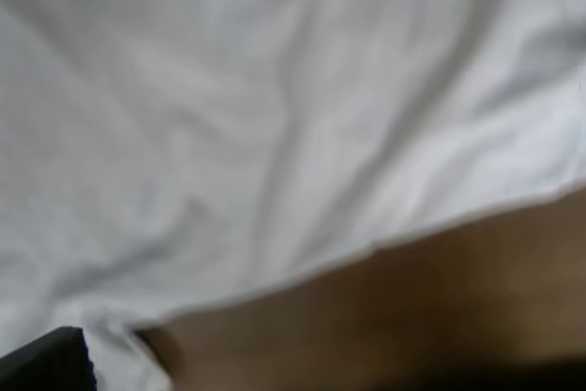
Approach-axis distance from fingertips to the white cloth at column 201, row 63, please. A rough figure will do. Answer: Approximately 321mm.
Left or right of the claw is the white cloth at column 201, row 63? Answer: Going by the photo, left.
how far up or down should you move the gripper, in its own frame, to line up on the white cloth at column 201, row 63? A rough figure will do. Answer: Move 37mm down.
